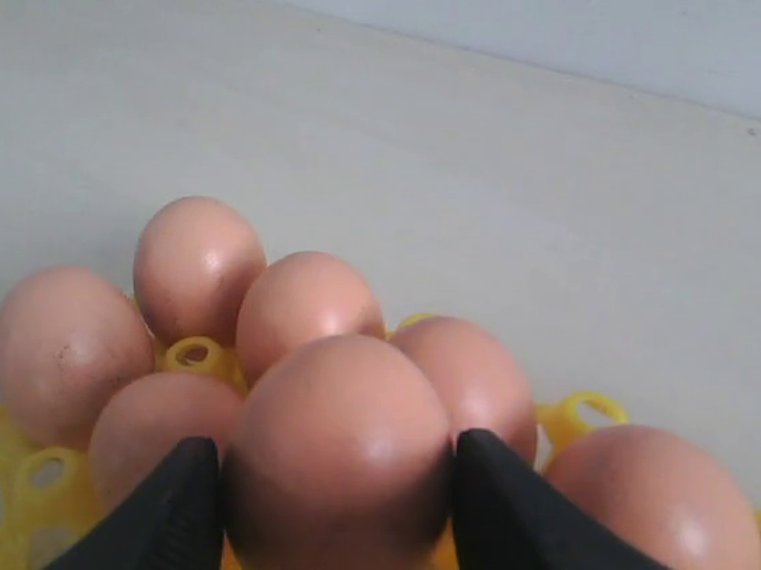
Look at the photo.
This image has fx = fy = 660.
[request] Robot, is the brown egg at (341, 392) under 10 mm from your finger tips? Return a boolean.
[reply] False
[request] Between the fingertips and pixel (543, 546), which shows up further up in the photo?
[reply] The fingertips
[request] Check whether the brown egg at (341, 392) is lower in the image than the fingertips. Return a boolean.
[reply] False
